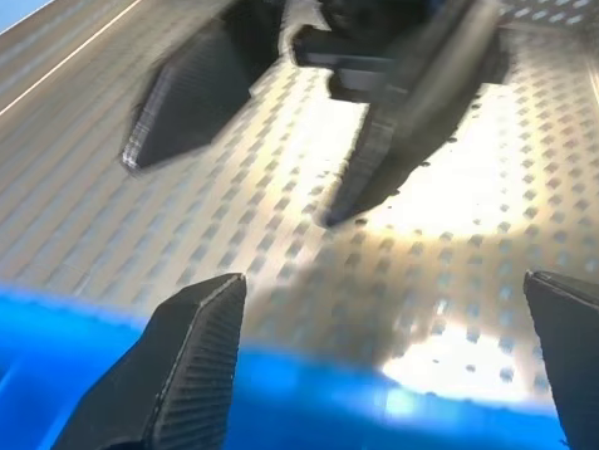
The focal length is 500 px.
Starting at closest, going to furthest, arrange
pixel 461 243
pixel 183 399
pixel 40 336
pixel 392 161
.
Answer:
1. pixel 183 399
2. pixel 392 161
3. pixel 40 336
4. pixel 461 243

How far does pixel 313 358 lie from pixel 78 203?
0.162m

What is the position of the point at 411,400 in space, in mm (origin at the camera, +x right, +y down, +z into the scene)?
(33, 52, 143)

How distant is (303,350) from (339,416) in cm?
6.5

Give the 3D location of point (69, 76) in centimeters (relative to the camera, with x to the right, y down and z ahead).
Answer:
(-16.6, -10.8, 37.3)

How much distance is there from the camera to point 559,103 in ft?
1.140

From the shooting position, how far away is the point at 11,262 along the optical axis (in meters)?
0.252

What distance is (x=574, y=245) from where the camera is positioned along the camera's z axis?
25.2 centimetres

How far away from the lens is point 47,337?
0.164 meters

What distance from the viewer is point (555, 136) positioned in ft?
1.053

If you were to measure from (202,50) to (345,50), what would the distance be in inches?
1.81

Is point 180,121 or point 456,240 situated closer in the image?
point 180,121

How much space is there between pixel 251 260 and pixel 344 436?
0.111 m

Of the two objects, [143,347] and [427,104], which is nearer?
[143,347]

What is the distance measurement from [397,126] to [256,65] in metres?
0.071

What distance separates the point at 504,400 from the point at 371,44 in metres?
0.145

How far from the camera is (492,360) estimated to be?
0.671ft

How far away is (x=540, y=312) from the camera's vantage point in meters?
0.094

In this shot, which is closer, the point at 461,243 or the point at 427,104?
the point at 427,104

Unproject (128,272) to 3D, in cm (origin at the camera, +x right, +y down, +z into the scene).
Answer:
(-8.2, 2.3, 24.5)

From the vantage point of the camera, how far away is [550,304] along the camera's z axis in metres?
0.090

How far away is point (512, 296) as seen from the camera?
22.9cm

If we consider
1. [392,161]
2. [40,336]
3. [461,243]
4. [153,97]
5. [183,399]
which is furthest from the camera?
[461,243]
